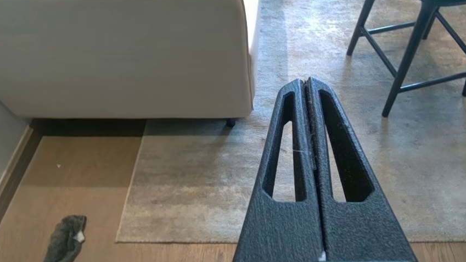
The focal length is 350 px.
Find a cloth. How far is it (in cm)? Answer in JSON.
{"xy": [64, 244], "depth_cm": 111.4}
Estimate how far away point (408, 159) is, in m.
1.293
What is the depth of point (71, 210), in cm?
118.8
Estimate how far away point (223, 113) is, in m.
1.219
